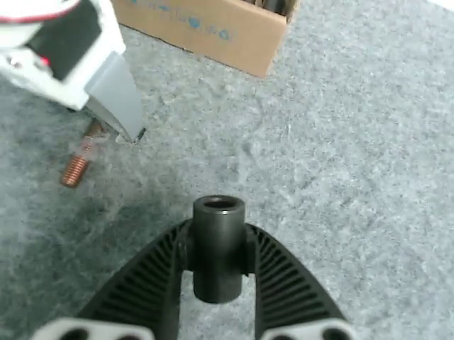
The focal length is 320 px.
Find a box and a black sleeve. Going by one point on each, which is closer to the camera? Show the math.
Box: pixel (212, 32), depth: about 22.4 cm
Black sleeve: pixel (218, 252), depth: about 10.8 cm
Depths: 10.8 < 22.4
Answer: black sleeve
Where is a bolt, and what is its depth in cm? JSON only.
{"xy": [79, 163], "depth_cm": 17.7}
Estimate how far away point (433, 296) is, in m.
0.189
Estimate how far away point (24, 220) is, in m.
0.162
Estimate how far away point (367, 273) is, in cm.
18.7
